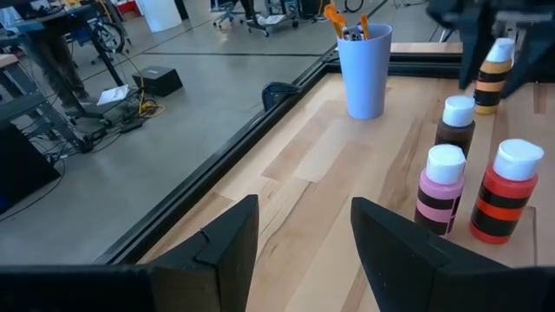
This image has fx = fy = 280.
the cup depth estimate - 15.7 inches
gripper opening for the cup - 2.6 inches
